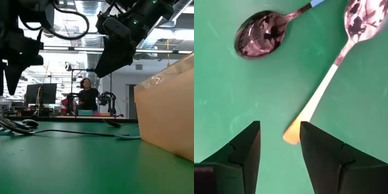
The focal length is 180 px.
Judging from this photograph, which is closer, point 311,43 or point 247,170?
point 247,170

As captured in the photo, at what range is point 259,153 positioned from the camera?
94mm

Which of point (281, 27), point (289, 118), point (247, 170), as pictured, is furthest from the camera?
point (289, 118)

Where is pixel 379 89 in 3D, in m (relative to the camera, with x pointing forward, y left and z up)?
(0.162, -0.074, 0.006)

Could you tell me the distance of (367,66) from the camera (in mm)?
155

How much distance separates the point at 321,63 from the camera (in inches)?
6.18

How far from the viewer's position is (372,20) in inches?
5.46

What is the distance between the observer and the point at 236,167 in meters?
0.053

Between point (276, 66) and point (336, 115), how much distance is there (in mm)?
73

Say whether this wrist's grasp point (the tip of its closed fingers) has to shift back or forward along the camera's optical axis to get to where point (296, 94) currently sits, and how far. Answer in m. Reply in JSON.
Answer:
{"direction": "forward", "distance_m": 0.058}

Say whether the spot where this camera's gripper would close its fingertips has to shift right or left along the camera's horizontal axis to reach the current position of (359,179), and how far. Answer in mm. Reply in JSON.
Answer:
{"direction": "right", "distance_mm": 27}

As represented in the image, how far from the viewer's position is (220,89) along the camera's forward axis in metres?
0.168

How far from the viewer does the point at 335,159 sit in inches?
2.58

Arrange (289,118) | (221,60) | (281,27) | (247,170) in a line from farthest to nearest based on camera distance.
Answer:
1. (289,118)
2. (221,60)
3. (281,27)
4. (247,170)

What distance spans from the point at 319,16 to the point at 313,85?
2.26 inches

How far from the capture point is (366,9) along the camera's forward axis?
0.136 metres

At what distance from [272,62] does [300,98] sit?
0.142 feet

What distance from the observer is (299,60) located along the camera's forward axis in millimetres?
156

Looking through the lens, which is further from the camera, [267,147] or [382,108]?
[267,147]

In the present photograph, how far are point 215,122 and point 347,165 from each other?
6.28 inches

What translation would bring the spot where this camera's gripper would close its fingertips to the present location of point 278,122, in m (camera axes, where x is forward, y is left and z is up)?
(0.070, 0.007, -0.006)

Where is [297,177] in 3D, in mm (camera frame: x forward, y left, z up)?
(205, -7, -93)

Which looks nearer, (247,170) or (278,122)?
(247,170)

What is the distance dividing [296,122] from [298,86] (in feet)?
0.125

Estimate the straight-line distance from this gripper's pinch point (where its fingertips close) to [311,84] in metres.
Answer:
0.067

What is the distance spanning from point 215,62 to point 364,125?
0.153m

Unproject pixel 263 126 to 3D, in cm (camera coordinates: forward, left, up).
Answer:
(18.1, 2.9, -3.1)
